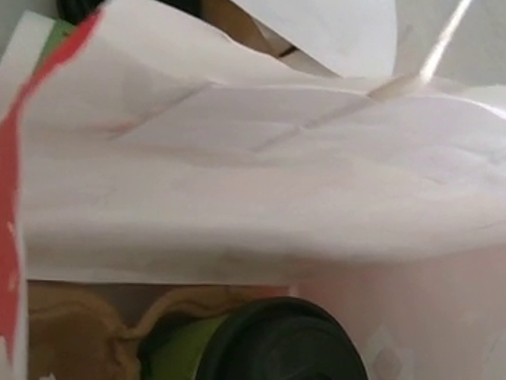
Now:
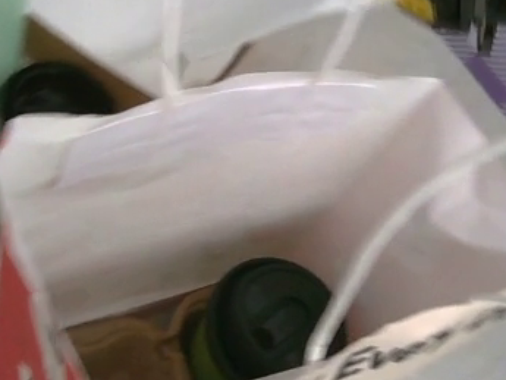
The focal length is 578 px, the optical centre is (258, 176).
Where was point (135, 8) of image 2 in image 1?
out of view
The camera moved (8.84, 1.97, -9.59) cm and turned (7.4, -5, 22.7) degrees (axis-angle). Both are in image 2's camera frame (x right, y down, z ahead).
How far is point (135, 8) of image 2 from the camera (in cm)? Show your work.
Match in image 1: out of view, so can't triangulate
Depth by eye ≈ 55.0 cm
